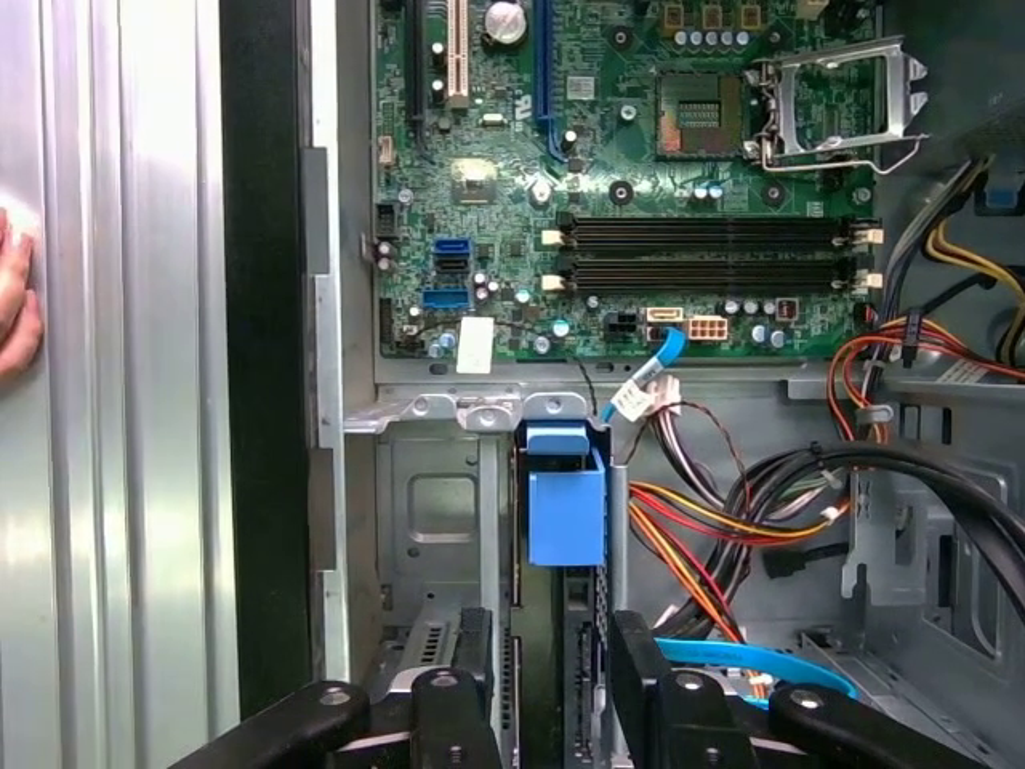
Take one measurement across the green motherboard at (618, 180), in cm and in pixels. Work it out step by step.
Physical size ≈ 24.1 cm
Edge pixels: (377, 180), (872, 180)
Apparent size = 872 - 377 = 495 px
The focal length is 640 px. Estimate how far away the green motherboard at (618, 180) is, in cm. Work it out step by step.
Distance = focal length * physical size / apparent size = 640 * 24.1 / 495 = 31.2 cm
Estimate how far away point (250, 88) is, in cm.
15.3
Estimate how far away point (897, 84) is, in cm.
28.2
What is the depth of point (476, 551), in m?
0.33
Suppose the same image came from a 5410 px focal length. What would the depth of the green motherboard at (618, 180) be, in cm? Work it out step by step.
Distance = focal length * physical size / apparent size = 5410 * 24.1 / 495 = 263.4 cm
